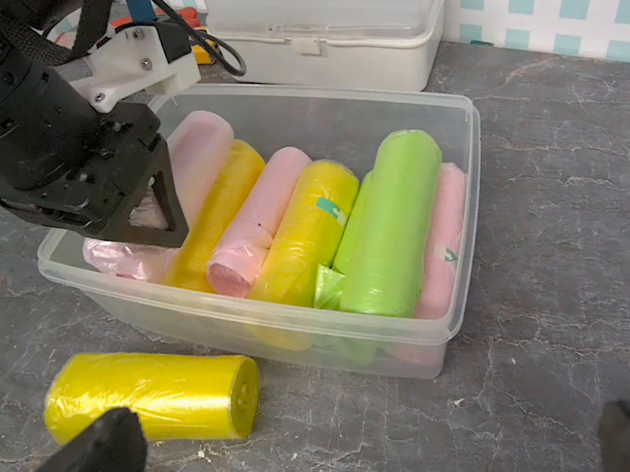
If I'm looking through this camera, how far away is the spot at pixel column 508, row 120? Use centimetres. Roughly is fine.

About 47 centimeters.

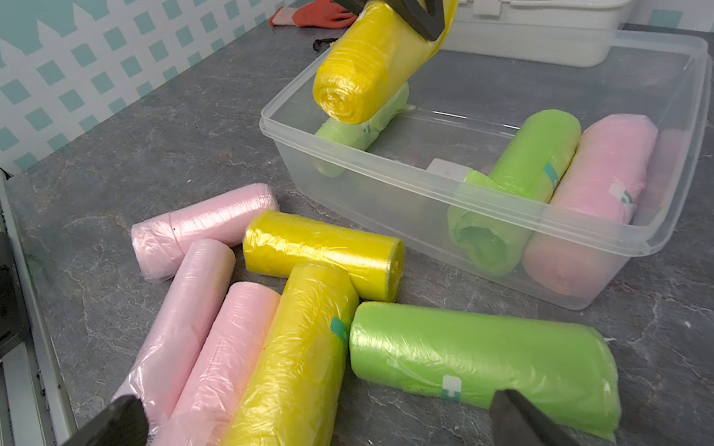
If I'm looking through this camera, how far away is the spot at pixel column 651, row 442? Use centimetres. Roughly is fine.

About 22 centimeters.

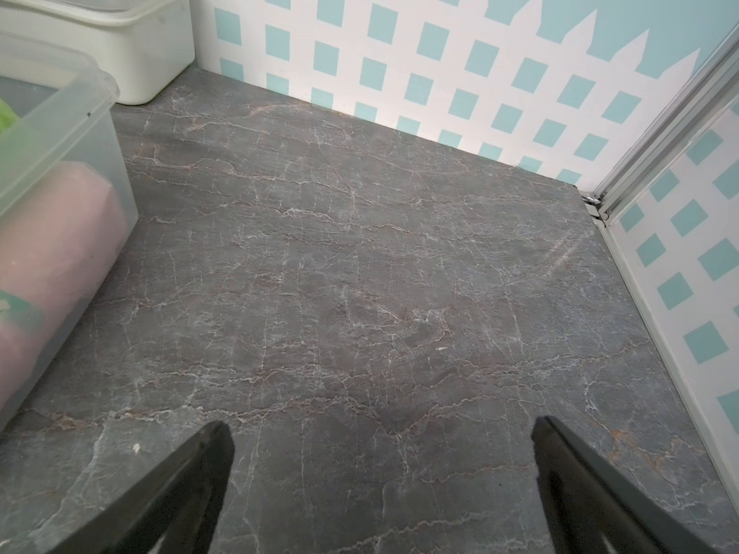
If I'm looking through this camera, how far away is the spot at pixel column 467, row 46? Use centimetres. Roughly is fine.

About 36 centimeters.

